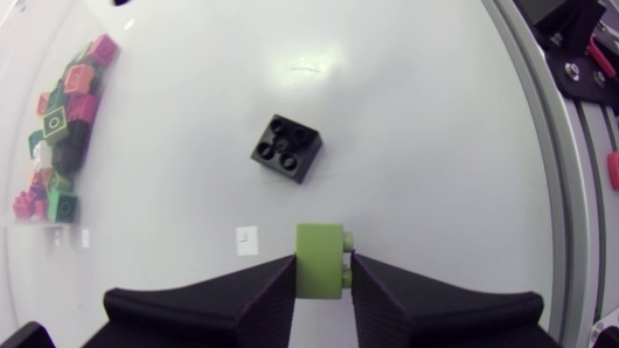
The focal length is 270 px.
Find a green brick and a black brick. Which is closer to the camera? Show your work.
Green brick: at (319, 252), depth: about 10.5 cm
Black brick: at (285, 148), depth: about 15.3 cm
Depths: 10.5 < 15.3
Closer to the camera: green brick
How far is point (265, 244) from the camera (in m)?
0.164
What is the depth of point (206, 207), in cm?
17.4
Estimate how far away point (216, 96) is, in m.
0.188
